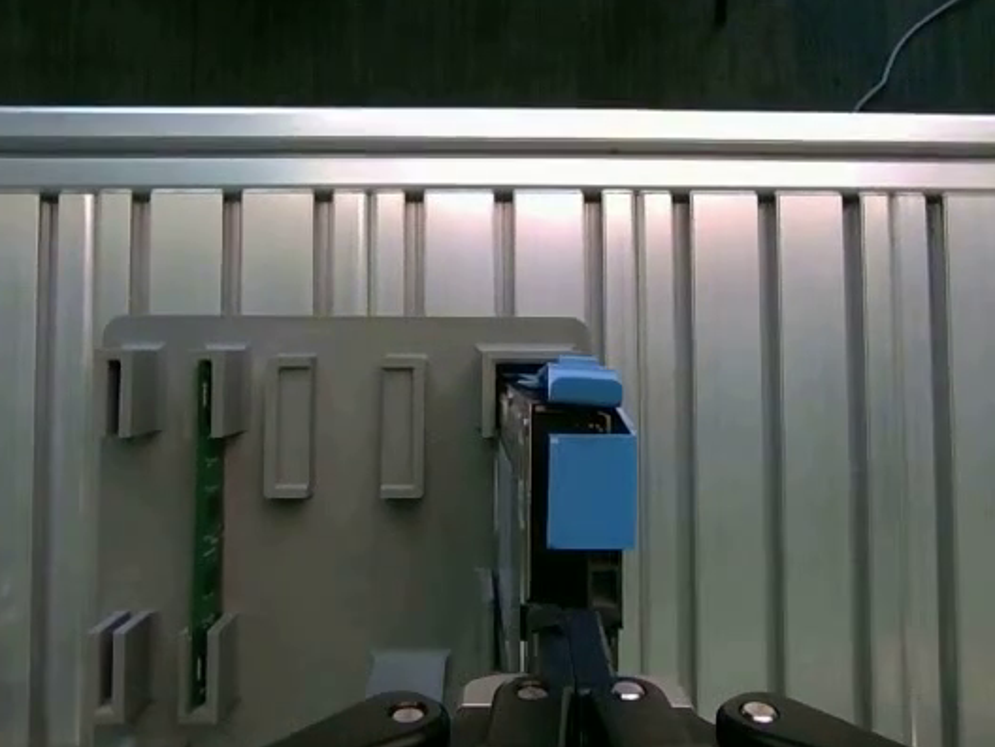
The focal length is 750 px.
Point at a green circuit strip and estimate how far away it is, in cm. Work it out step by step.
Pixel: (208, 449)
Edge pixels: (204, 702), (211, 365)
Size in pixels = √((211 − 204)² + (702 − 365)²) = 337 px
Actual size ≈ 13.3 cm
Distance = focal length × actual size ÷ size in pixels = 750 × 13.3 ÷ 337 = 29.6 cm
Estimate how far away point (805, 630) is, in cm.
32.9
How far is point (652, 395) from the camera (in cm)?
33.0
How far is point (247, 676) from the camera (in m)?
0.309
